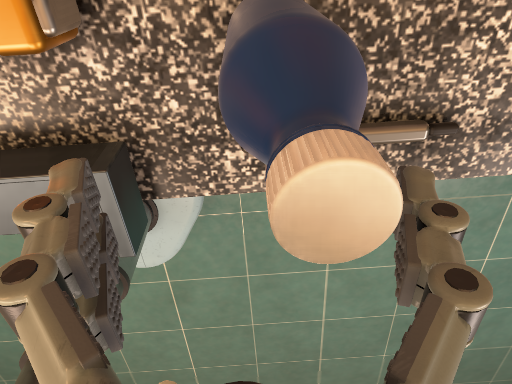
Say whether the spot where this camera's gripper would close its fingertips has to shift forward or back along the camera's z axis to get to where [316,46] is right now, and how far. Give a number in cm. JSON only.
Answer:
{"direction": "back", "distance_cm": 2.1}

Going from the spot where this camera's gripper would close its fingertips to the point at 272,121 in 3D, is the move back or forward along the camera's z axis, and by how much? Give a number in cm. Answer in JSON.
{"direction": "back", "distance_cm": 3.4}

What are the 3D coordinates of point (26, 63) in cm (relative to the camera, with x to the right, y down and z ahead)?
(-17.6, -9.8, 27.1)

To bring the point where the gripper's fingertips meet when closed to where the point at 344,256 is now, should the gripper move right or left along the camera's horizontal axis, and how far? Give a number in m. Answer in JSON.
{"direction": "right", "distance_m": 0.026}

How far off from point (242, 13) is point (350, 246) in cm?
15.7

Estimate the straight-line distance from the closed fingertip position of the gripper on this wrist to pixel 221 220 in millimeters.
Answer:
1369

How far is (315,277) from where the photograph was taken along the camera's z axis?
5.634 ft

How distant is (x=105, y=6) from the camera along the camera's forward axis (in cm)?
25.1

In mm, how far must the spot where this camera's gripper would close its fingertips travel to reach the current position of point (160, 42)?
179

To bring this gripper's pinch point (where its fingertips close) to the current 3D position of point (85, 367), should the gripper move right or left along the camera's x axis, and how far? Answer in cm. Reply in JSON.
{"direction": "left", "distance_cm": 2.9}

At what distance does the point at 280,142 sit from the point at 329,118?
0.052ft

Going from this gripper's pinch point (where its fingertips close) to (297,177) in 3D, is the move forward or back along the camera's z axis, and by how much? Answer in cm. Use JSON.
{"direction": "back", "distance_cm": 6.8}

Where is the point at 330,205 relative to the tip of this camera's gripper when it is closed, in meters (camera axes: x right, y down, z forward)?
(0.020, 0.002, -0.064)

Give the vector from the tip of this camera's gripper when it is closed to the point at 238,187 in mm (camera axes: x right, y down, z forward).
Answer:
(-14, -5, 194)

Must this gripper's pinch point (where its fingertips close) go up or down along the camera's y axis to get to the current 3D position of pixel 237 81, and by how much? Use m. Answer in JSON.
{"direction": "up", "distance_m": 0.043}

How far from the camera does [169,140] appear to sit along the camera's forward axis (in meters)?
0.31

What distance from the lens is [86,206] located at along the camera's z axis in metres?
0.12

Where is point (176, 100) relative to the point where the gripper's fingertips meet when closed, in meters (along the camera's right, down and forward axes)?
(-0.063, -0.076, 0.145)

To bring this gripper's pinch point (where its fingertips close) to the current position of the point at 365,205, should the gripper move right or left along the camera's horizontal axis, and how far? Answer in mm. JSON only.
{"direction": "right", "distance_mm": 28}
